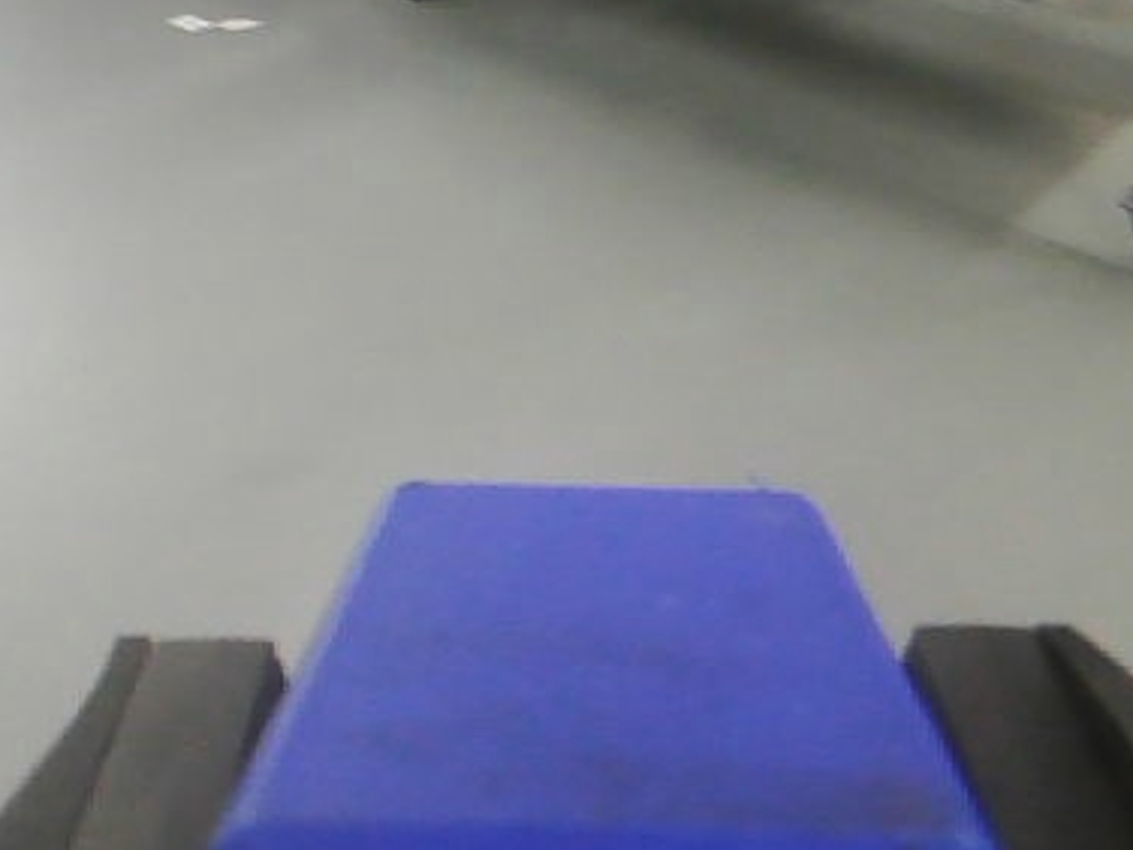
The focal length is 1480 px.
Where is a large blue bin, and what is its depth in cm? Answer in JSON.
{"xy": [604, 815], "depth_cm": 8.9}
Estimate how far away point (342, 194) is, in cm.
218.1
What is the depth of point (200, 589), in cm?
153.5
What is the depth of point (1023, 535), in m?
1.652
